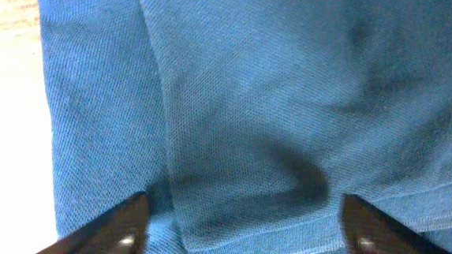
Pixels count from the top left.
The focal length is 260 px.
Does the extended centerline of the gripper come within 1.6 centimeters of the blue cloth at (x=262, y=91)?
No.
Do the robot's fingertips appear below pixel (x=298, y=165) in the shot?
Yes.
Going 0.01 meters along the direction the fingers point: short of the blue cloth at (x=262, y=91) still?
Yes.
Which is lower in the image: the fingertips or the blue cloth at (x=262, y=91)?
The fingertips.
